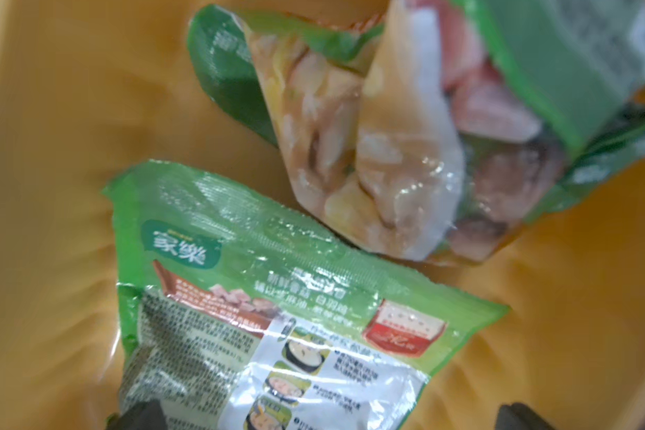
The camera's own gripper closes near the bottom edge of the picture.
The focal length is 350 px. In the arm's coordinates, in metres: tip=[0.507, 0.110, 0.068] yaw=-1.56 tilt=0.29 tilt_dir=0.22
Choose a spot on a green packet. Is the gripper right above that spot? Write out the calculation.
Green packet: at (288, 340)
Spot straight below the gripper: (335, 350)
Error right in the image: about -0.017 m
Error up in the image: about 0.003 m
Image right, in the arm's axes = (cos(yaw), sin(yaw)) = (cos(-1.56), sin(-1.56)) = (0.011, -1.000)
Image up, in the arm's axes = (-sin(yaw), cos(yaw)) = (1.000, 0.011)
Move = error right * image right + error up * image up = -0.017 * (0.011, -1.000) + 0.003 * (1.000, 0.011) = (0.003, 0.017) m
Target = tip + move = (0.507, 0.110) + (0.003, 0.017) = (0.510, 0.127) m
Length of the move = sqrt(0.003^2 + 0.017^2) = 0.017 m
Lined up (within 0.02 m)? 0.017 < 0.02, so yes
